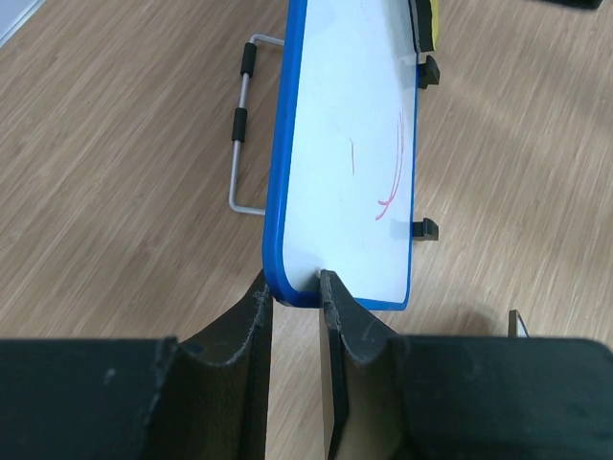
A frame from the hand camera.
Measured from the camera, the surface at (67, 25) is 28.0cm away.
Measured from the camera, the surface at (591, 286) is 37.4cm away.
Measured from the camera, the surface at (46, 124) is 26.6cm away.
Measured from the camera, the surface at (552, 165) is 38.5cm away.
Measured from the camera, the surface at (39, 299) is 24.8cm away.
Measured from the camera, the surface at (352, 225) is 18.3cm away.
